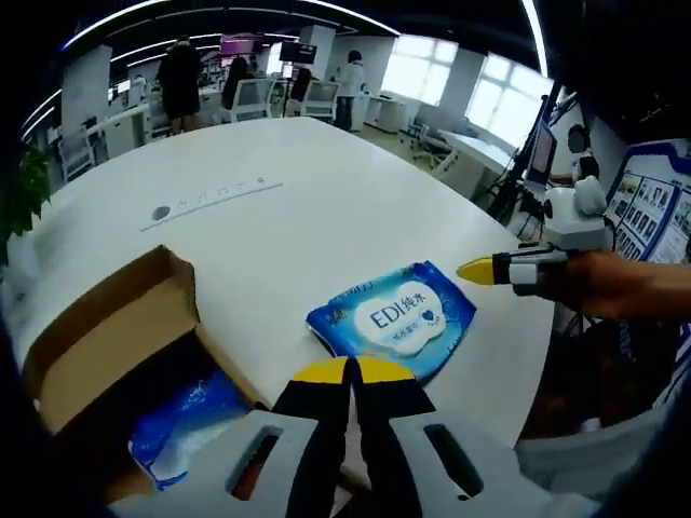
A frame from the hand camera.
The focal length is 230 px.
Query: distance from the surface at column 257, row 81 to the surface at column 238, row 205? A rough figure will do.
Result: 2.2 m
Query: does the surface at column 423, row 117 sit closer to the lens than the surface at column 343, row 313 does
Write 1 for yes and 0 for no.
Result: 0
Query: So which is further, the surface at column 257, row 81 or the surface at column 324, row 114?
Result: The surface at column 324, row 114
Query: Give me the direct distance from the surface at column 485, row 157 to the surface at column 423, row 117. A rough figure will do.
Result: 2.8 m
Query: For this image, determine the depth of the surface at column 238, row 205. A rough figure will do.
Result: 0.3 m
Query: From where the camera sits, does the surface at column 485, row 157 lie nearer than the surface at column 425, row 295? Write 1 for yes and 0 for no.
Result: 0
